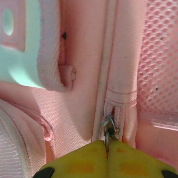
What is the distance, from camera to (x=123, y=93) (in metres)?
0.08

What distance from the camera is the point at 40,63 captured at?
0.275ft

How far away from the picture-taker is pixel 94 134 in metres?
0.10

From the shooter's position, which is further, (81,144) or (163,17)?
(81,144)

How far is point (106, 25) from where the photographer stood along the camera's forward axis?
8.1 cm

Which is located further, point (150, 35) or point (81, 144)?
point (81, 144)

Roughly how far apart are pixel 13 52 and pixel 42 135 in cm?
5.4

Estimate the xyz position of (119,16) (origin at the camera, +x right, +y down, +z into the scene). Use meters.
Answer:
(0.014, -0.033, 0.076)

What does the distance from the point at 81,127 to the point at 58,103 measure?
0.02 metres

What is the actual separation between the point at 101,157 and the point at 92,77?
0.04 metres

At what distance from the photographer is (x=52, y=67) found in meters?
0.08

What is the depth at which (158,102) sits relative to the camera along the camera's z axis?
0.09 metres

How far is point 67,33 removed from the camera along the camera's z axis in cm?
8.9

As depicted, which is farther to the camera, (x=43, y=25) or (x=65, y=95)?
(x=65, y=95)

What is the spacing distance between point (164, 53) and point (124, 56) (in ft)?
0.07

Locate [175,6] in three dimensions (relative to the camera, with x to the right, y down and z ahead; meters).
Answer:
(0.039, -0.037, 0.072)

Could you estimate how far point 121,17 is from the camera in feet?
0.25

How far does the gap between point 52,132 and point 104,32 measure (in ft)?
0.24

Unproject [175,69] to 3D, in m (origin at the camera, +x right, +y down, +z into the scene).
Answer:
(0.043, -0.010, 0.080)

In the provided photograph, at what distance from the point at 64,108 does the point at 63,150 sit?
3.2 cm

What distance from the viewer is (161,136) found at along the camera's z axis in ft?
0.31
